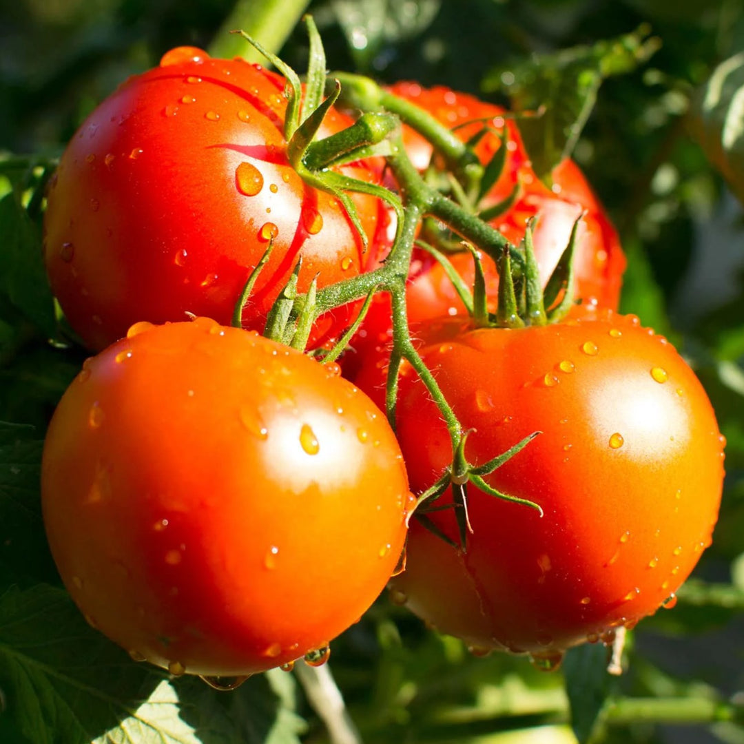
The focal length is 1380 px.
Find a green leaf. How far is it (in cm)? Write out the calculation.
Location: (564, 91)
Edges: (519, 128), (644, 27)
Size in the image = √((644 − 519)² + (128 − 27)²) = 161 px
Actual size ≈ 4.4 cm
Distance = focal length × actual size / size in the image = 1380 × 4.4 / 161 = 37.7 cm
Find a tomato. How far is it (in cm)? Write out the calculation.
Location: (220, 497)
Edges: (54, 417), (384, 580)
Size in the image = √((384 − 54)² + (580 − 417)²) = 368 px
Actual size ≈ 6.7 cm
Distance = focal length × actual size / size in the image = 1380 × 6.7 / 368 = 25.1 cm
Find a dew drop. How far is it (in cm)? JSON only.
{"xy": [224, 681], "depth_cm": 27.8}
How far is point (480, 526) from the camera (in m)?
0.277
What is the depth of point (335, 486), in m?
0.252
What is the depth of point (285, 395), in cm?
25.3
